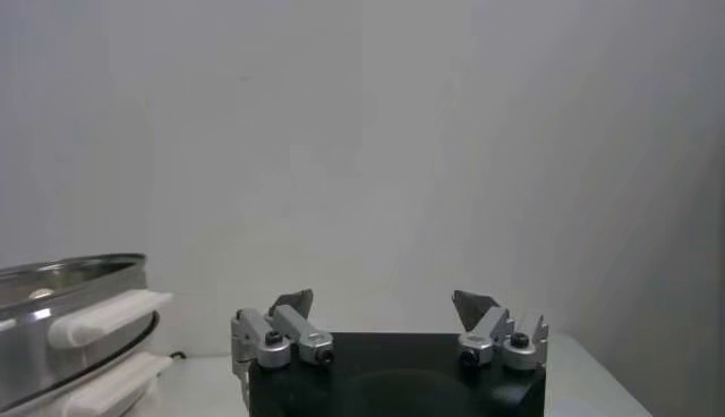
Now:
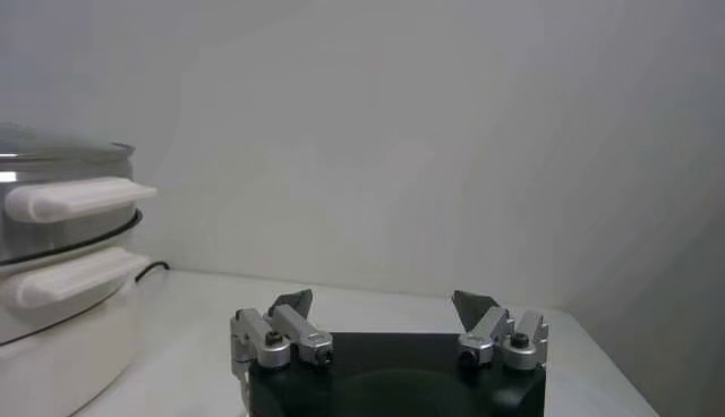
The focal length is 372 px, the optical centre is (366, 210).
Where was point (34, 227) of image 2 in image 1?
[72, 350]
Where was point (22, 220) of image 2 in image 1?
[62, 347]
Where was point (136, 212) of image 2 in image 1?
[154, 313]
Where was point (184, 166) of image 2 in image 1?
[188, 256]
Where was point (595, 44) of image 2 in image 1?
[536, 91]
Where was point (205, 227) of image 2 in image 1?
[215, 310]
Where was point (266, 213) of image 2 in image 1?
[271, 288]
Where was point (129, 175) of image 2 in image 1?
[145, 283]
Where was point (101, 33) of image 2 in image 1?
[101, 151]
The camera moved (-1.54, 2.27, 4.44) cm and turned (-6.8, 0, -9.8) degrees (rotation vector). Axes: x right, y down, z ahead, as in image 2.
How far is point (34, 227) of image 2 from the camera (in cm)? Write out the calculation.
Same point in image 1: (72, 350)
Lens distortion: small
With the camera's turn undone = (72, 350) rotated by (6.8, 0, 9.8) degrees = (65, 252)
Parallax in x = 65 - 34 = 31 px
Pixels from centre = 65 - 366 = -301 px
Depth = (focal length · move right - pixels from centre · move ahead) / parallax = (372 · (-1.54) - (-301) · 4.44) / 31 = (-572.88 - (-1336.44)) / 31 = 763.56 / 31 = 24.6 cm
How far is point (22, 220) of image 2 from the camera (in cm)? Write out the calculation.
Same point in image 1: (62, 347)
Lens distortion: small
With the camera's turn undone = (62, 347) rotated by (6.8, 0, 9.8) degrees = (56, 248)
Parallax in x = 56 - 22 = 34 px
Pixels from centre = 56 - 366 = -310 px
Depth = (focal length · move right - pixels from centre · move ahead) / parallax = (372 · (-1.54) - (-310) · 4.44) / 34 = (-572.88 - (-1376.4)) / 34 = 803.52 / 34 = 23.6 cm
